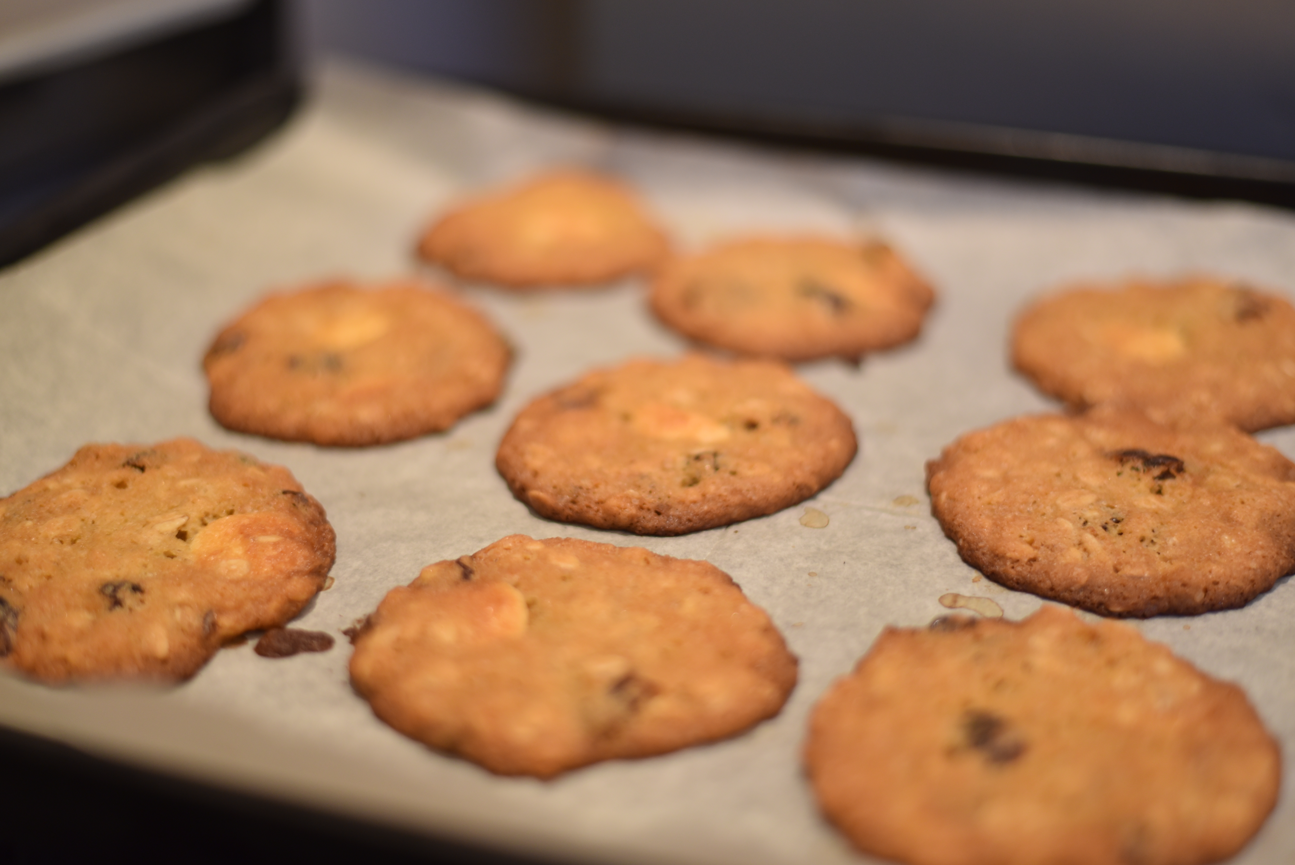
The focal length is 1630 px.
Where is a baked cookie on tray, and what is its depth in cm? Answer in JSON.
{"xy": [569, 655], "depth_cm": 27.1}
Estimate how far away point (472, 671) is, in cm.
26.7
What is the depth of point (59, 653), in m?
0.269
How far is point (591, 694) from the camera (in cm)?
26.3
